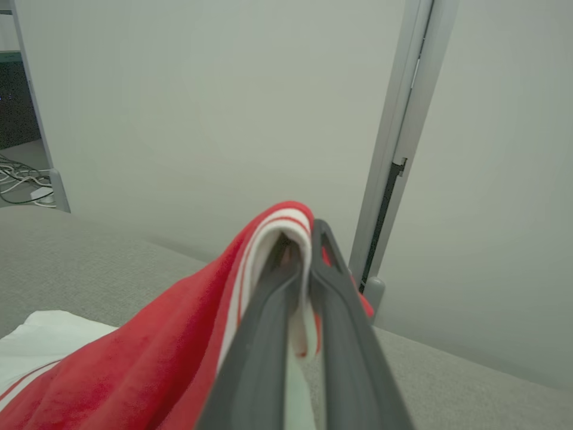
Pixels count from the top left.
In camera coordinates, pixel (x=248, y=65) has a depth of 568mm.
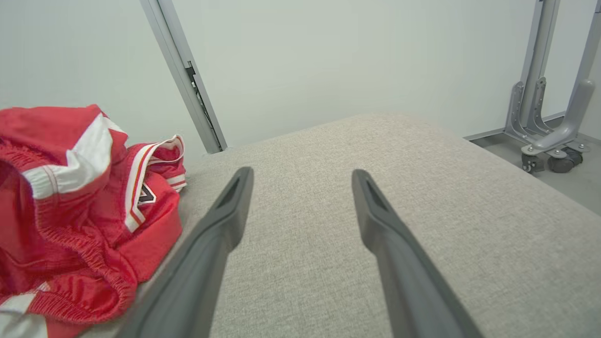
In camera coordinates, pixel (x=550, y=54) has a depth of 752mm.
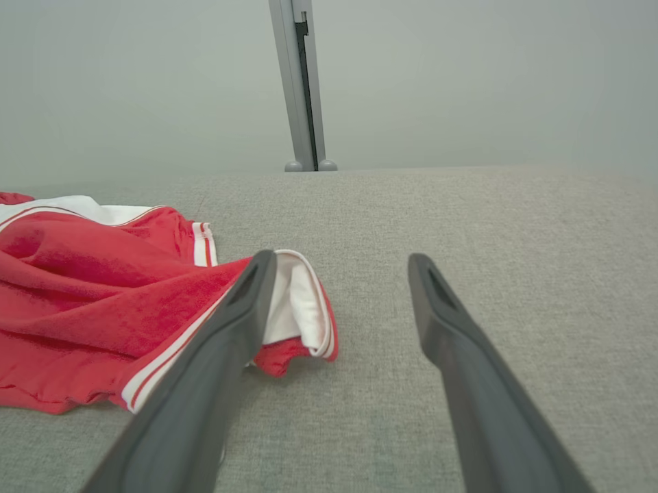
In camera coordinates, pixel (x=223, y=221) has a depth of 318mm.
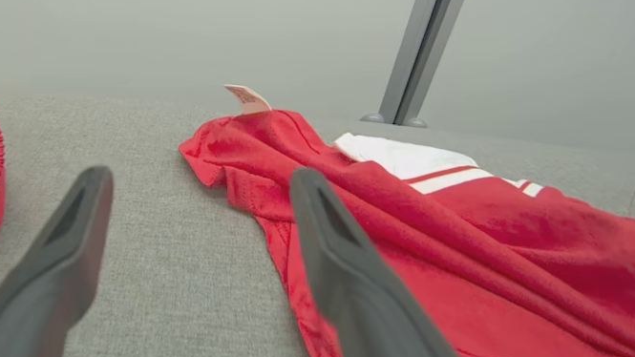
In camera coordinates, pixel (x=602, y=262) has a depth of 270mm.
